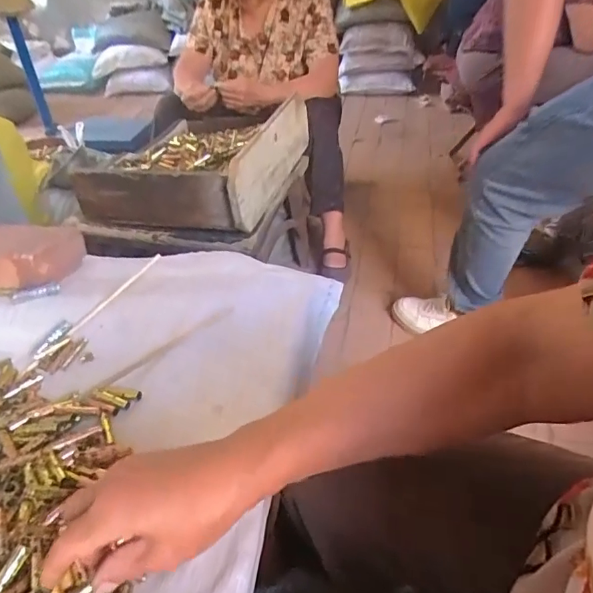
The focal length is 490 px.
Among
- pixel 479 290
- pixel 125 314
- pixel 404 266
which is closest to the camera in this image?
pixel 125 314

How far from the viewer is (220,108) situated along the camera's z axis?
4.322ft

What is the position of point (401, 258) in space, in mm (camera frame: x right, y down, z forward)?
(329, -120, 1533)

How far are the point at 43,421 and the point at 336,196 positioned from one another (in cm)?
113.5

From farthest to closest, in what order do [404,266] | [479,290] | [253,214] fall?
1. [404,266]
2. [479,290]
3. [253,214]

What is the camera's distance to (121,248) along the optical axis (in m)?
1.01

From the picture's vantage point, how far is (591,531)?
23.2cm

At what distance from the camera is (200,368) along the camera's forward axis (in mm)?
474

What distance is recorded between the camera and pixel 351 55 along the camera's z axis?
2.60m

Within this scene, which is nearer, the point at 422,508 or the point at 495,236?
the point at 422,508

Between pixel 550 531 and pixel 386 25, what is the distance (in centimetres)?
264.7

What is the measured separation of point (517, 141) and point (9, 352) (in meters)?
0.88

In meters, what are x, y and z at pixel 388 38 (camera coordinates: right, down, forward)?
(0.475, -1.327, 2.519)

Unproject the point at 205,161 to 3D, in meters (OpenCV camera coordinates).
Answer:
(-0.180, -0.265, 0.965)

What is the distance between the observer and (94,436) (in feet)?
1.44

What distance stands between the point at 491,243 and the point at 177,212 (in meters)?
0.66

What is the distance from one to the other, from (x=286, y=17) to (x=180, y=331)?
1148 mm

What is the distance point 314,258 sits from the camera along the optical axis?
57.61 inches

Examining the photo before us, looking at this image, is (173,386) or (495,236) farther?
(495,236)

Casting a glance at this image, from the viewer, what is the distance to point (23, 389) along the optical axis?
495mm

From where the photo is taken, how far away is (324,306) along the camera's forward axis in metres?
0.58

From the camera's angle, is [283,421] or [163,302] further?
[163,302]

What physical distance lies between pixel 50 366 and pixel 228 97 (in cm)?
89.5
